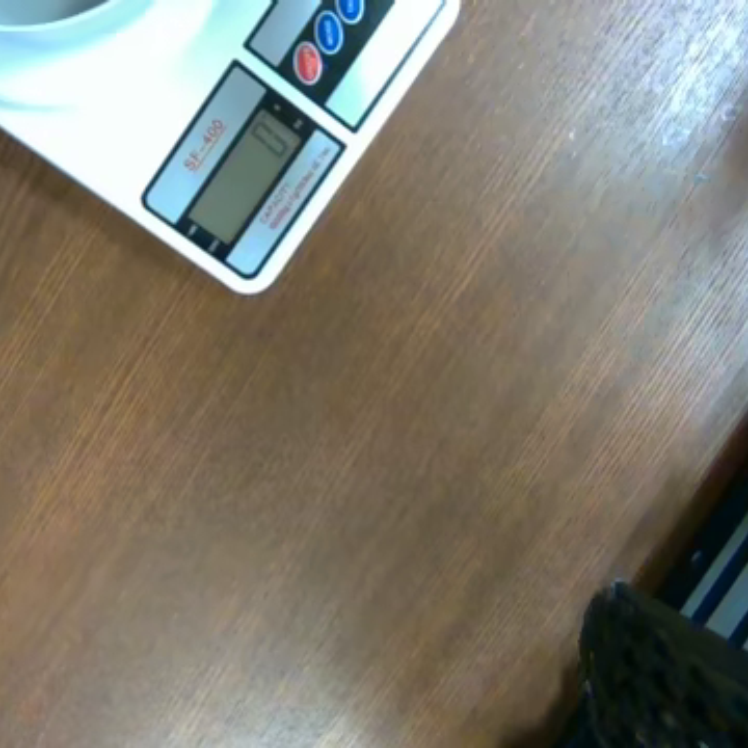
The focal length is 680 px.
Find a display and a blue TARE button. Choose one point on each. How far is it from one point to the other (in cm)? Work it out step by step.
Display: at (262, 152), depth ≈ 27.1 cm
Blue TARE button: at (323, 32), depth ≈ 26.7 cm
Gap in the image plane ≈ 5.3 cm
Depth gap = 27.1 - 26.7 = 0.4 cm
Distance = √(gap in the image plane² + depth gap²) = √(5.3² + 0.4²) = 5.3 cm
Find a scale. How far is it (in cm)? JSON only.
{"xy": [202, 104], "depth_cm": 26.5}
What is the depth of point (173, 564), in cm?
30.4
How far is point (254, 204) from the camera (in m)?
0.274
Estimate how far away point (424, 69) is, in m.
0.288
